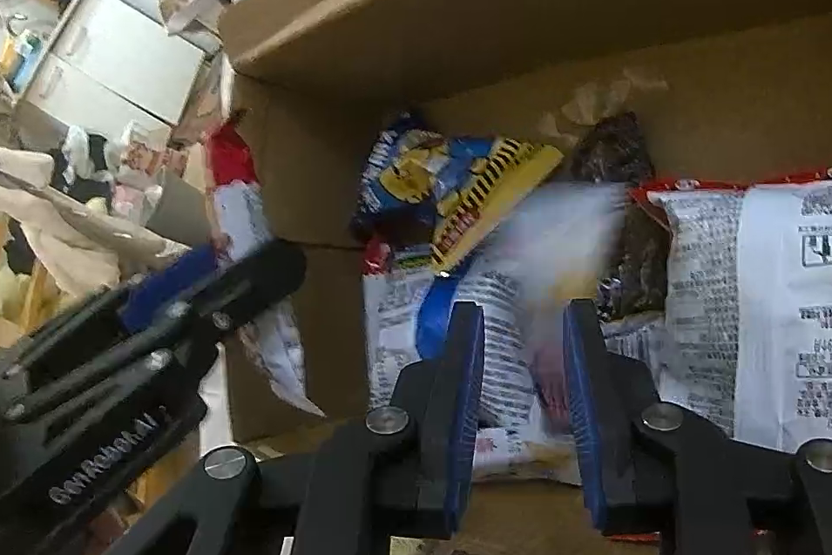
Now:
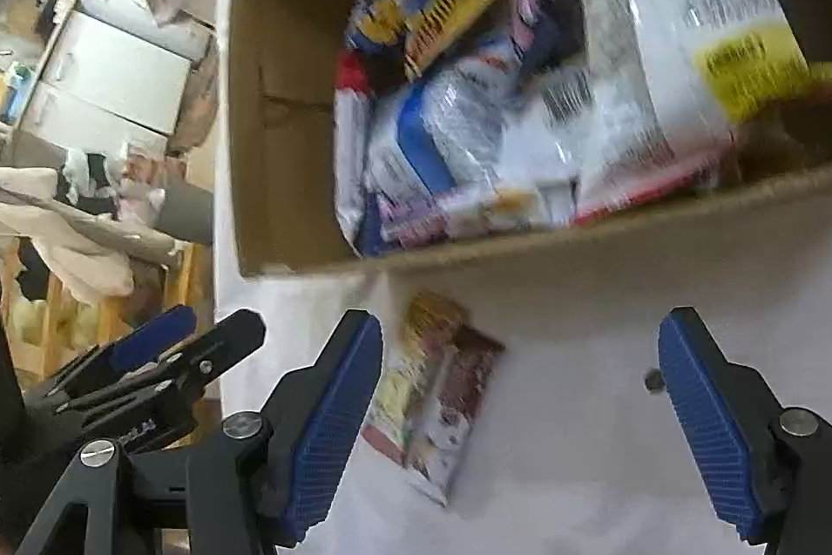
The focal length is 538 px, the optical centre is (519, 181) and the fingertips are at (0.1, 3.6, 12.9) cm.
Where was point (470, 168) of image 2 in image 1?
[500, 407]
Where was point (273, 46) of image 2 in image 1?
[278, 171]
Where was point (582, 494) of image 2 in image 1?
out of view
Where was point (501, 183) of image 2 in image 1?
[535, 437]
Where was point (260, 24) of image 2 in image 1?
[265, 140]
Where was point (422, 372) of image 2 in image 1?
[420, 549]
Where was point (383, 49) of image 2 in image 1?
[406, 205]
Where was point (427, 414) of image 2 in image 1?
out of view
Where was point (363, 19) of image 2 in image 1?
[386, 170]
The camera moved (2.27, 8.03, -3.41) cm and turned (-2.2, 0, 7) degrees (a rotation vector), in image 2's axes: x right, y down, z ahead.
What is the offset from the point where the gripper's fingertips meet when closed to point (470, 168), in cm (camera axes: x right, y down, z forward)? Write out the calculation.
Match in image 1: (500, 407)
Lens distortion: small
With the camera's turn undone = (500, 407) rotated by (2.2, 0, -7) degrees = (526, 384)
Shift in y = 384 − 168 = 216 px
Pixels from centre = 384 − 181 = 203 px
Depth = (focal length × move down − pixels from centre × move ahead) ÷ shift = (538 × 8.03 − 203 × (-3.41)) ÷ 216 = (4320.14 − (-692.23)) ÷ 216 = 5012.37 ÷ 216 = 23.2 cm
Right of the camera = (x − centre x) × depth ÷ focal length = (470 − 519) × 23.2 ÷ 538 = -2.1 cm
Down from the camera = (y − centre y) × depth ÷ focal length = (168 − 181) × 23.2 ÷ 538 = -0.6 cm
Offset = (right, down, depth) − fingertips = (-2.1, -0.6, 23.2) − (0.1, 3.6, 12.9) = (-2.2, -4.2, 10.3) cm
Is that point where the fingertips would close? no
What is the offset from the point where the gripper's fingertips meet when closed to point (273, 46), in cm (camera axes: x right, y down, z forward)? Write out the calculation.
Match in image 1: (278, 171)
Lens distortion: too large to triangulate
Estimated depth ≈ 27.8 cm
Right of the camera ≈ -14.0 cm
Down from the camera ≈ -7.7 cm
Offset = (right, down, depth) − fingertips = (-14.0, -7.7, 27.8) − (0.1, 3.6, 12.9) = (-14.1, -11.3, 14.9) cm
Is that point where the fingertips would close? no
